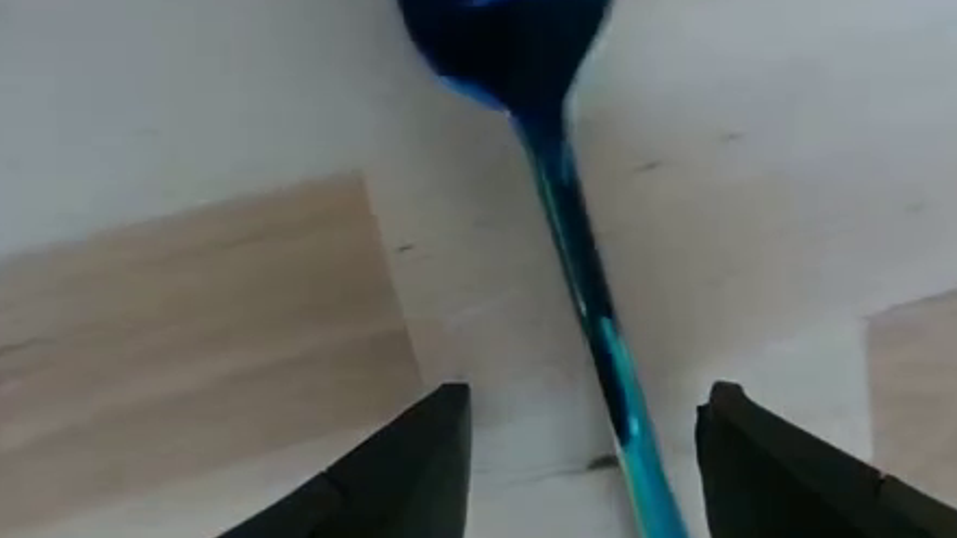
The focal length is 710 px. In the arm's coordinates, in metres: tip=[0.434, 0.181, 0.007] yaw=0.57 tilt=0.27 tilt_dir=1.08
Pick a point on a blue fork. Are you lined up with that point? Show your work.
Blue fork: at (560, 228)
Where the gripper would land: (570, 402)
Gap right in the image: about -0.003 m
Gap up in the image: about 0.028 m
Image right, in the arm's axes = (cos(yaw), sin(yaw)) = (cos(0.57), sin(0.57)) = (0.842, 0.540)
Image up, in the arm's axes = (-sin(yaw), cos(yaw)) = (-0.540, 0.842)
Move = gap right * image right + gap up * image up = -0.003 * (0.842, 0.540) + 0.028 * (-0.540, 0.842) = (-0.018, 0.022) m
Goal = tip + move = (0.434, 0.181) + (-0.018, 0.022) = (0.416, 0.203) m
Distance to move = sqrt((-0.018)^2 + 0.022^2) = 0.028 m
Lined up (within 0.02 m)? 0.028 >= 0.02, so no
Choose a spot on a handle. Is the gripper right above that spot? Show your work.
Handle: at (621, 391)
Where the gripper would land: (570, 402)
Gap right in the image: about 0.007 m
Gap up in the image: about 0.002 m
Image right, in the arm's axes = (cos(yaw), sin(yaw)) = (cos(0.57), sin(0.57)) = (0.842, 0.540)
Image up, in the arm's axes = (-sin(yaw), cos(yaw)) = (-0.540, 0.842)
Move = gap right * image right + gap up * image up = 0.007 * (0.842, 0.540) + 0.002 * (-0.540, 0.842) = (0.005, 0.005) m
Goal = tip + move = (0.434, 0.181) + (0.005, 0.005) = (0.439, 0.186) m
Distance to move = sqrt(0.005^2 + 0.005^2) = 0.007 m
Lined up (within 0.02 m)? 0.007 < 0.02, so yes
